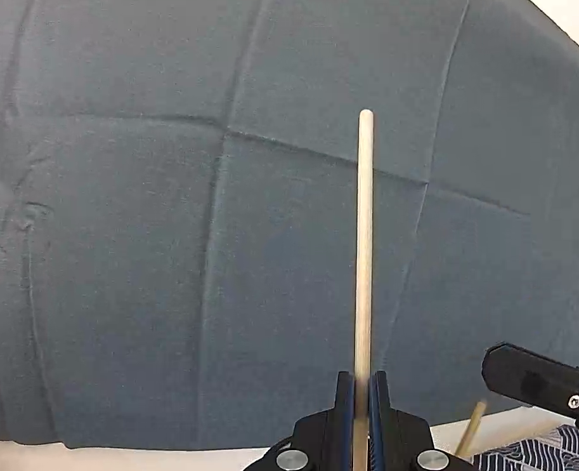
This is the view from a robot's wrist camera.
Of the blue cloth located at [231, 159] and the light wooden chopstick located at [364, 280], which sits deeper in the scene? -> the blue cloth
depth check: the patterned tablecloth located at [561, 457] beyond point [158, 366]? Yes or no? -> yes
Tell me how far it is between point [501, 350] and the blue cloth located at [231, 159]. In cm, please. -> ~24.5 centimetres
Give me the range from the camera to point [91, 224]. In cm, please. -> ~28.3 centimetres
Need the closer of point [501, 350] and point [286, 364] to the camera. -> point [501, 350]
